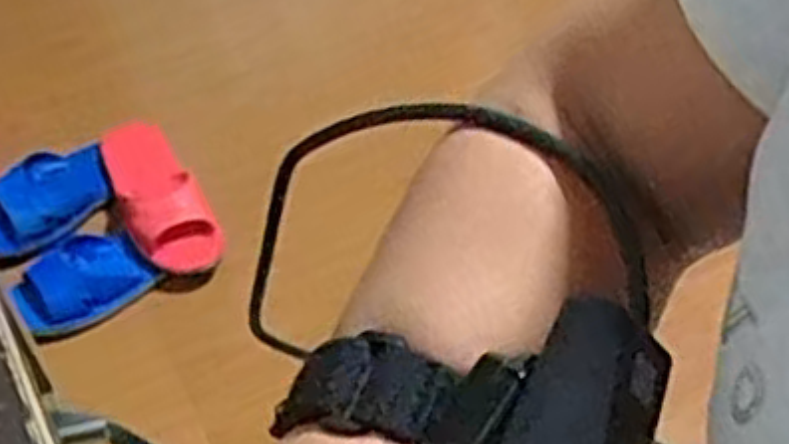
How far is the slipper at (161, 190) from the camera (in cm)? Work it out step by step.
Opposite edges: (121, 125), (196, 275)
Actual span across the view: about 20.3 cm
Apparent span = sqrt((196 - 121)^2 + (275 - 125)^2) = 168 px
Focal length: about 1210 px
Depth = focal length * actual span / apparent span = 1210 * 20.3 / 168 = 146.2 cm
